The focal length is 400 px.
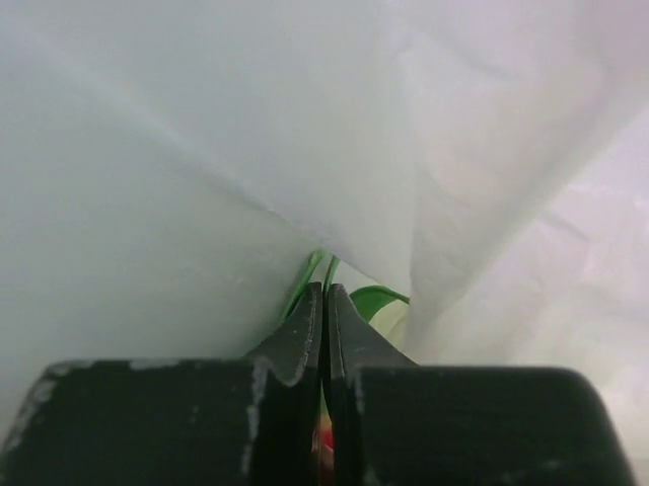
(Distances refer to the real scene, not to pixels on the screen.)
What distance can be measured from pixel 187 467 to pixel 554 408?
29 millimetres

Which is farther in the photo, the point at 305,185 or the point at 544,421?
the point at 305,185

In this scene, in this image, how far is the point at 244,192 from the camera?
10.9cm

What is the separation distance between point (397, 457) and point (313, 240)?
117 millimetres

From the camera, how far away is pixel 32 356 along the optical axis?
77mm

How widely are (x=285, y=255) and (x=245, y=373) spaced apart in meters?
0.101

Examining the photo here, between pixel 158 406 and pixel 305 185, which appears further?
pixel 305 185

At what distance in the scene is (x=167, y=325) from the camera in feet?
0.340

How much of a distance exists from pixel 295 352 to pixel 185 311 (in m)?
0.040

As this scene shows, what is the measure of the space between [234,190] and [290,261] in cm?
4.0

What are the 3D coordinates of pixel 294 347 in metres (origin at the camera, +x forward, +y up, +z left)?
(0.087, -0.022, 0.008)

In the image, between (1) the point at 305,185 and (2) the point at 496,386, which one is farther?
(1) the point at 305,185

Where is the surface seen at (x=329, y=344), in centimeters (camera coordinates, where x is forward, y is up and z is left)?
(9.3, -2.3, 0.0)

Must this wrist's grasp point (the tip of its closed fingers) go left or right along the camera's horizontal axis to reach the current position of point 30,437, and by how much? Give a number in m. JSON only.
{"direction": "left", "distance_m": 0.022}

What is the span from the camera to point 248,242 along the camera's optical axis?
0.117 m

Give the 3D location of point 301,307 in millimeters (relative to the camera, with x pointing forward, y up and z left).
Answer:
(116, -18, 8)

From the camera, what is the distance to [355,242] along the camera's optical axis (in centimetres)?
16.2

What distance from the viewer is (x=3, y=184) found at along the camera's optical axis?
6.2 centimetres

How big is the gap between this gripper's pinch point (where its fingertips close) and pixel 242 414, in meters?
0.117

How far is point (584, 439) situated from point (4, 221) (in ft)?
0.271

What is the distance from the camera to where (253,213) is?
0.374 ft

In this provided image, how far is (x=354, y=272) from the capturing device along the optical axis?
0.545 feet

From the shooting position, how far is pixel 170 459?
0.098 feet

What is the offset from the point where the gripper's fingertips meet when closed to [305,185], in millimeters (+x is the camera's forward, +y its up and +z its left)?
(-20, 36, 6)
